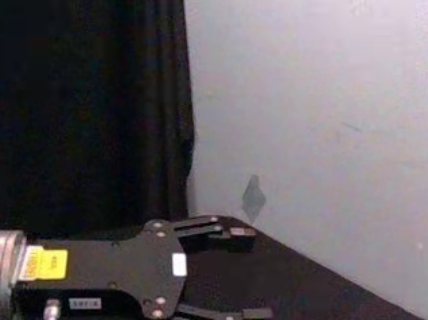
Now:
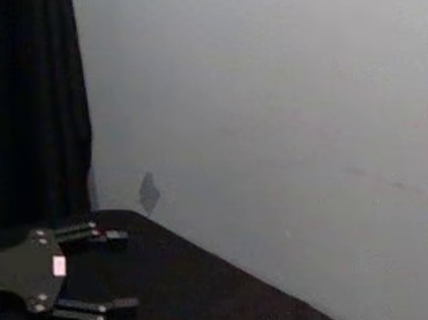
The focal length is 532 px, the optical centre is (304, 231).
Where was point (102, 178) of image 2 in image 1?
[203, 182]
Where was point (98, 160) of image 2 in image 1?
[200, 164]
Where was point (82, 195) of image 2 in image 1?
[181, 201]
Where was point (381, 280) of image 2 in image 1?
out of view
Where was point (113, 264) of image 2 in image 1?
[219, 272]
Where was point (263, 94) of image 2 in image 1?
[401, 85]
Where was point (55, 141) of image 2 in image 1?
[158, 143]
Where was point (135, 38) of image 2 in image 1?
[249, 31]
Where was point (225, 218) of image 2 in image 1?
[343, 227]
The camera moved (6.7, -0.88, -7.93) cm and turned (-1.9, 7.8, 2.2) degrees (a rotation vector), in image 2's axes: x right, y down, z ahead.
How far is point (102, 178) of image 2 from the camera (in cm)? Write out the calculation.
In image 1: (203, 182)
Lens distortion: small
Without the rotation = (203, 182) rotated by (1.9, -7.8, -2.2) degrees = (123, 168)
Shift in x = 123 - 102 = 21 px
Pixels from centre = 123 - 304 = -181 px
Depth = (focal length * move right - pixels from centre * move ahead) / shift = (532 * 6.7 - (-181) * (-7.93)) / 21 = (3564.4 - 1435.33) / 21 = 2129.07 / 21 = 101.4 cm
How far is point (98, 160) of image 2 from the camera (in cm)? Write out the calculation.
In image 1: (200, 164)
Lens distortion: small
Without the rotation = (200, 164) rotated by (1.9, -7.8, -2.2) degrees = (119, 149)
Shift in x = 119 - 98 = 21 px
Pixels from centre = 119 - 304 = -185 px
Depth = (focal length * move right - pixels from centre * move ahead) / shift = (532 * 6.7 - (-185) * (-7.93)) / 21 = (3564.4 - 1467.05) / 21 = 2097.35 / 21 = 99.9 cm
